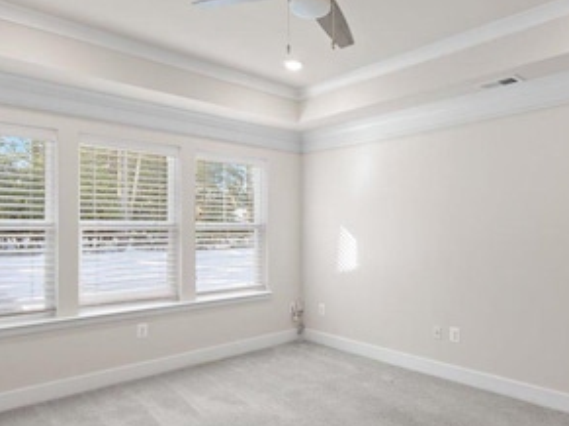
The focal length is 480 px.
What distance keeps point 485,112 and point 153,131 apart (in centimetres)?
292

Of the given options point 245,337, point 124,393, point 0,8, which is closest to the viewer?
point 0,8

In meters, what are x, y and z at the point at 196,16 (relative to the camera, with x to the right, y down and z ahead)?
(-0.59, -1.33, 3.29)

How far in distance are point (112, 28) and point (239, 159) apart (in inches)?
75.2

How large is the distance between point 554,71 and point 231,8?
228 cm

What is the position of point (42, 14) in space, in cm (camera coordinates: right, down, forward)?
(-162, -134, 332)

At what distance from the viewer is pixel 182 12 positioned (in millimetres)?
3236

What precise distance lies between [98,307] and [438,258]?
3.03m

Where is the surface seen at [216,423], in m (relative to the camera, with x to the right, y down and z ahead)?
(-0.46, 1.44, 3.27)

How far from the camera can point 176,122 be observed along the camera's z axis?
4565 millimetres

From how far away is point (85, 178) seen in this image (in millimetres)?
4127

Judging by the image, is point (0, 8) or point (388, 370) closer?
point (0, 8)

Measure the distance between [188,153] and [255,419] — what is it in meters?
2.55

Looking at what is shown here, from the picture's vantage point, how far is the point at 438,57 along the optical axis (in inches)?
146

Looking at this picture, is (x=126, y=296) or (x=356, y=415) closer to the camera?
(x=356, y=415)

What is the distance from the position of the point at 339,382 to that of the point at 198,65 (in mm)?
2990

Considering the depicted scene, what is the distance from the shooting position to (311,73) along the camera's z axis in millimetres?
4417

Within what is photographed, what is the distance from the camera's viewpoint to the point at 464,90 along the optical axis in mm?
3806

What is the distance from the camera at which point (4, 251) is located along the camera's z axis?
12.2 ft

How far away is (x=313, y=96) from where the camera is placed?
4.90 m

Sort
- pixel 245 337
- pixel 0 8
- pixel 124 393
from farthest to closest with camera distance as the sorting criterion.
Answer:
pixel 245 337 → pixel 124 393 → pixel 0 8

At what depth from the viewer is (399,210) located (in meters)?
4.56

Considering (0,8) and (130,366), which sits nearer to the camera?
(0,8)
